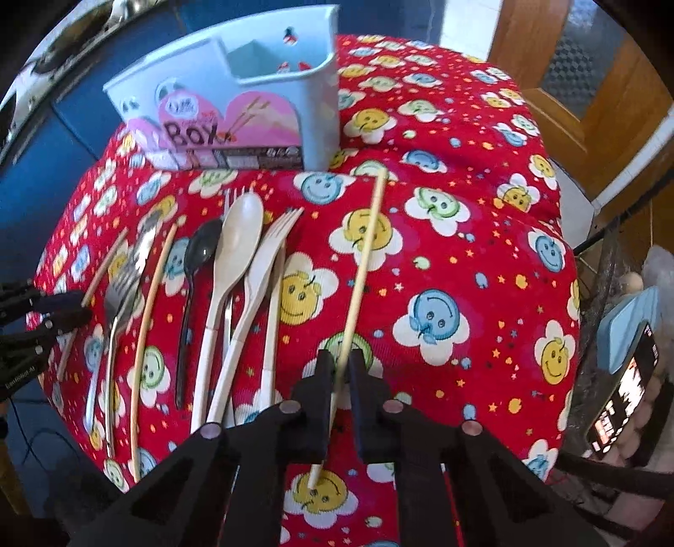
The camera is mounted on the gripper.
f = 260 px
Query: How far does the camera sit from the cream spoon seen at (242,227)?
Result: 0.135 m or so.
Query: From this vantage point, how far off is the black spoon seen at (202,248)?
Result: I'd say 0.131 m.
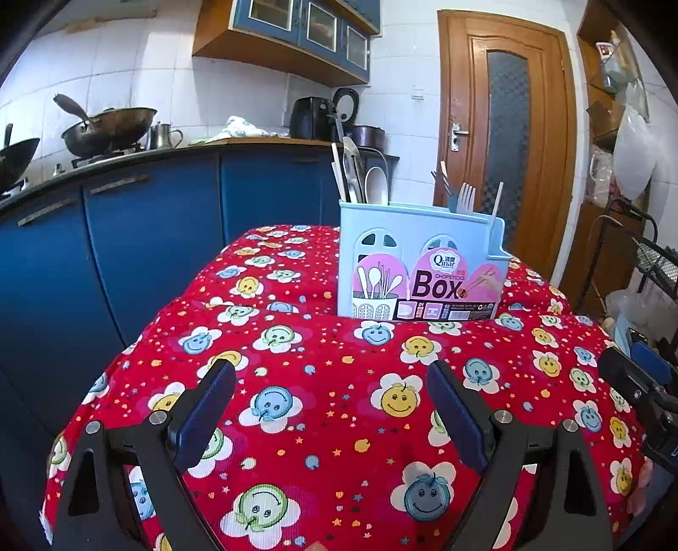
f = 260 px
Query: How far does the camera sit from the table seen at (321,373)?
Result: 0.186 m or so.
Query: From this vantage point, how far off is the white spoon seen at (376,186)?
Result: I'd say 0.258 m.
